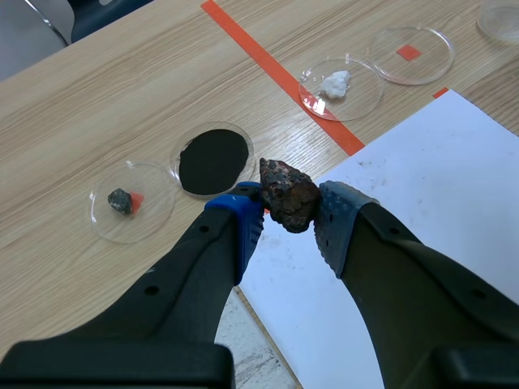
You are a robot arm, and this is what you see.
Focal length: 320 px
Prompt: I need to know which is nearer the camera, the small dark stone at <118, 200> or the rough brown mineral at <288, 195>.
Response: rough brown mineral

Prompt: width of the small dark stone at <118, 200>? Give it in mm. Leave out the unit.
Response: 22

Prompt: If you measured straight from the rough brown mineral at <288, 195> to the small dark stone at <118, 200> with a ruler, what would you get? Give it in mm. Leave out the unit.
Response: 222

